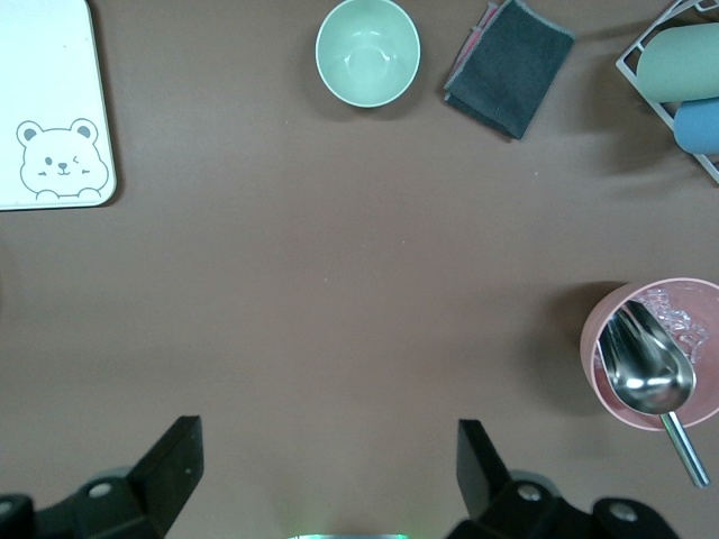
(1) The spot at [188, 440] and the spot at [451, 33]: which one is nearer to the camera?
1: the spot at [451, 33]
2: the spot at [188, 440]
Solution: 2: the spot at [188, 440]
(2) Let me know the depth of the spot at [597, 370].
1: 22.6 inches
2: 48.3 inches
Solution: 1: 22.6 inches
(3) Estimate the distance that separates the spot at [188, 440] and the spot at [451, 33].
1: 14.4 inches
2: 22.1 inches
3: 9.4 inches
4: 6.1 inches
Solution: 2: 22.1 inches
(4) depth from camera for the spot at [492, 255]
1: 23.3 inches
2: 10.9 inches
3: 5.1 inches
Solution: 1: 23.3 inches
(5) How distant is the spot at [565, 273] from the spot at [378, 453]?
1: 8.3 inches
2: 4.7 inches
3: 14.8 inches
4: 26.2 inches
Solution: 3: 14.8 inches
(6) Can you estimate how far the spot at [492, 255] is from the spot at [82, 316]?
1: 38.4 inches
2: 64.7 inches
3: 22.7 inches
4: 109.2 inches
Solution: 3: 22.7 inches
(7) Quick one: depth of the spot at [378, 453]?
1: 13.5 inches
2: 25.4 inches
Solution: 2: 25.4 inches
